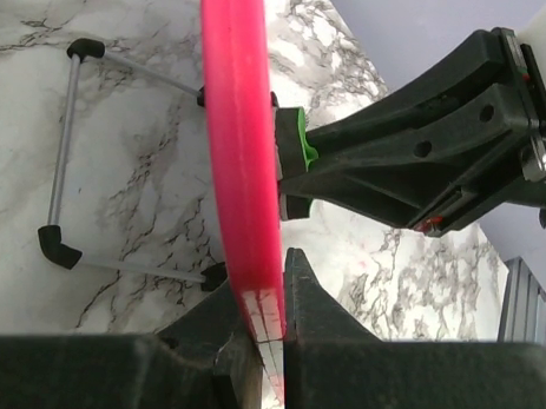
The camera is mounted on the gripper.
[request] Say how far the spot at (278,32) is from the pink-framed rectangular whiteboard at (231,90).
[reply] 477 millimeters.
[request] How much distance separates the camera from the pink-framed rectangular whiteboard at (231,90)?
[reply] 52 millimeters.
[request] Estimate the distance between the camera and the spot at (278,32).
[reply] 496 millimeters.
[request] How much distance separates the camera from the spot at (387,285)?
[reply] 444 millimeters.
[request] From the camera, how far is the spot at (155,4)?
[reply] 379 millimeters.
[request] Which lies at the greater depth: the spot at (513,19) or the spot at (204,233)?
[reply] The spot at (513,19).
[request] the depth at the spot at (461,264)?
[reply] 571 millimeters.
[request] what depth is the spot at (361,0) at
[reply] 631 millimeters.
